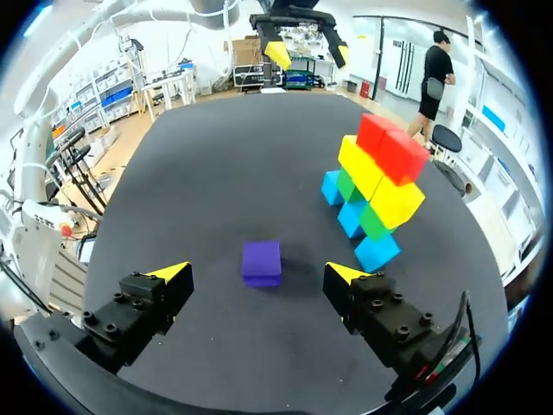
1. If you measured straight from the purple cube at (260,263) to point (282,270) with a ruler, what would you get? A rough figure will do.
37 millimetres
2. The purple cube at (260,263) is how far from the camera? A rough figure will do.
135 millimetres
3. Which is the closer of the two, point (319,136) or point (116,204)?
point (116,204)
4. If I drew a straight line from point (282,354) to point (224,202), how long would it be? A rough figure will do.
177 millimetres
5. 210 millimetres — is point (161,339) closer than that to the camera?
yes
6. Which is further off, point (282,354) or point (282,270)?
point (282,270)
